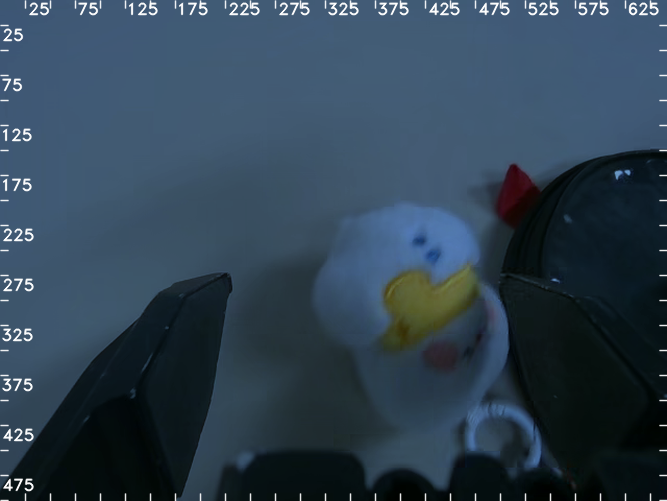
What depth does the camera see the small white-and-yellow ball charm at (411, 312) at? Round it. 11 cm
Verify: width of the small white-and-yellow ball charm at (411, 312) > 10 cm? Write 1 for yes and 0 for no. 0
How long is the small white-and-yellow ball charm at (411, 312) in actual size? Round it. 7 cm
